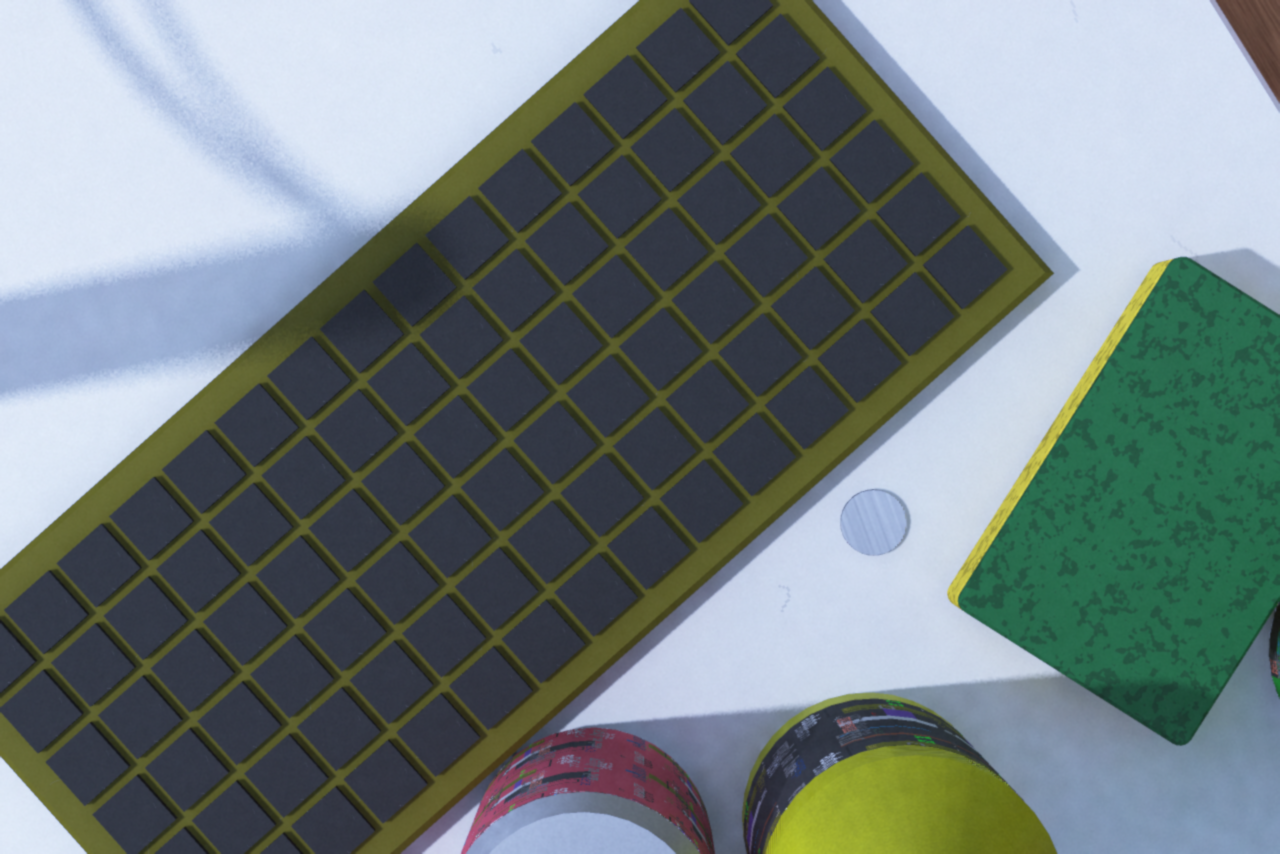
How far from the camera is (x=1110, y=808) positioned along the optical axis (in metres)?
0.707

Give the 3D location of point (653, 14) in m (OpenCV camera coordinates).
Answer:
(0.004, -0.111, 0.690)

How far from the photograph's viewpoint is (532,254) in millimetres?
691

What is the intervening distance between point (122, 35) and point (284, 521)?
0.142 metres

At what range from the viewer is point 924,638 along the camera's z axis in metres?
0.706

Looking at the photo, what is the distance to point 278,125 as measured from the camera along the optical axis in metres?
0.705

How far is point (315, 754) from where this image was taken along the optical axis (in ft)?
2.273

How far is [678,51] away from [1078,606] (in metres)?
0.182

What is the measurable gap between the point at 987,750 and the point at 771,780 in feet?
0.273

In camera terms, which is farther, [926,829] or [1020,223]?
[1020,223]

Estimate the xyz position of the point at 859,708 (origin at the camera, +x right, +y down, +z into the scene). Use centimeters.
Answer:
(5.8, 7.4, 67.2)

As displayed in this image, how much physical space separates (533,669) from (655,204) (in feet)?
0.425

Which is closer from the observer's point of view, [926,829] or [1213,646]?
[926,829]

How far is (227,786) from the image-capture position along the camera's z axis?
693mm

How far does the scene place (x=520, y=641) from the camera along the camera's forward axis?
0.689 metres

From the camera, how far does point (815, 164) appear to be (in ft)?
2.266
